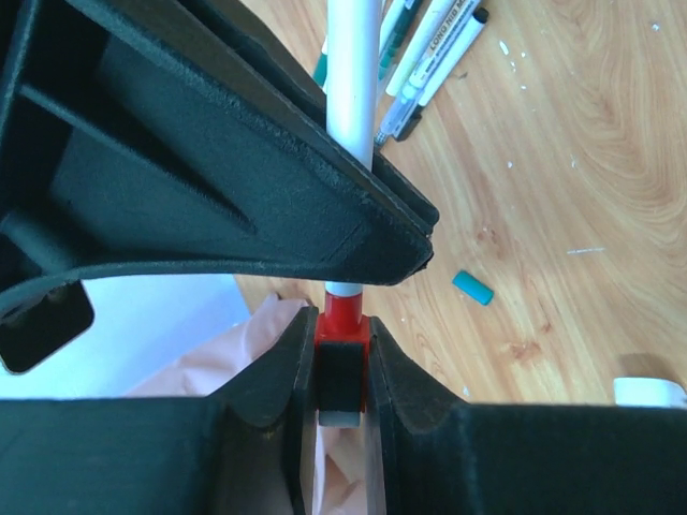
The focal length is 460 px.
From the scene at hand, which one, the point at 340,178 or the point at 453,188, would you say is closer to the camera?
the point at 340,178

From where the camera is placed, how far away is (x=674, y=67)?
22.0 centimetres

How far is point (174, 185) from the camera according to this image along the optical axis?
0.092m

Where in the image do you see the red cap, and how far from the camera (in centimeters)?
(342, 311), 10.9 centimeters

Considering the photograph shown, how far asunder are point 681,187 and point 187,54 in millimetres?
254

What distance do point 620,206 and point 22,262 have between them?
10.99 inches

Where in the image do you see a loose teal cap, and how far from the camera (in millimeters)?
(471,287), 347 millimeters

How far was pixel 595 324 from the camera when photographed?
295 millimetres

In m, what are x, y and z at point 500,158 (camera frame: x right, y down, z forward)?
(0.103, -0.065, 0.303)

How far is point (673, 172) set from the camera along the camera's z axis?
23.5 cm

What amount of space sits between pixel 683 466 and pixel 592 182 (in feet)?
0.887

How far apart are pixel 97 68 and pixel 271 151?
38mm

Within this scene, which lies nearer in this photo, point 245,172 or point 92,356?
point 245,172

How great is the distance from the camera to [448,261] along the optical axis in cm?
36.6

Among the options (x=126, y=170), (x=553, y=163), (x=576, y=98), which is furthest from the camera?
(x=553, y=163)

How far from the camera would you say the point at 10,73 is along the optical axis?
0.080 metres

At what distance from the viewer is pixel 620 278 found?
0.273 metres

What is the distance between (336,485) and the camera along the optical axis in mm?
505

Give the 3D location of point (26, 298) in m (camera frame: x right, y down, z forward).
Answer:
(-0.078, 0.010, 0.112)
